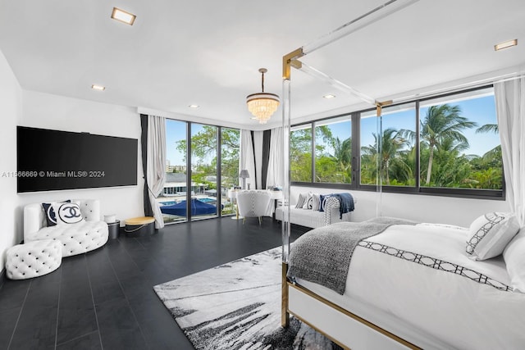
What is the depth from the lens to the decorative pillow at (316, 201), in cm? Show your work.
Opposite edges: (316, 193), (316, 211)
Physical span across the view ≈ 34.6 cm
Span in pixels = 211 - 193 = 18 px
Focal length ≈ 240 px
Depth = focal length × physical span / span in pixels = 240 × 34.6 / 18 = 461.3 cm
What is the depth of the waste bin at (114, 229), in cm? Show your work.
Opposite edges: (115, 220), (115, 239)
Physical span across the view ≈ 32.8 cm
Span in pixels = 239 - 220 = 19 px
Depth = focal length × physical span / span in pixels = 240 × 32.8 / 19 = 414.3 cm
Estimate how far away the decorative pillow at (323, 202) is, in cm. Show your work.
Opposite edges: (323, 194), (323, 211)
Physical span across the view ≈ 32.5 cm
Span in pixels = 211 - 194 = 17 px
Depth = focal length × physical span / span in pixels = 240 × 32.5 / 17 = 458.8 cm
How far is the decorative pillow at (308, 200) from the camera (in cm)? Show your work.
Opposite edges: (309, 192), (307, 209)
Physical span across the view ≈ 34.6 cm
Span in pixels = √((309 - 307)² + (209 - 192)²) = 17 px
Depth = focal length × physical span / span in pixels = 240 × 34.6 / 17 = 488.5 cm
